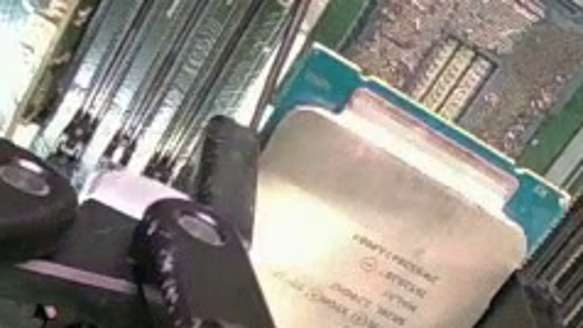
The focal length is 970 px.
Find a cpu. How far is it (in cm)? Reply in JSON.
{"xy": [390, 246], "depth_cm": 14.5}
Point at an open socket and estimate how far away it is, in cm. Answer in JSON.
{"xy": [483, 11], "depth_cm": 21.5}
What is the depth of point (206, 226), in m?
0.114
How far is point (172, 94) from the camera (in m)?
0.228
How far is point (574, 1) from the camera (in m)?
0.214
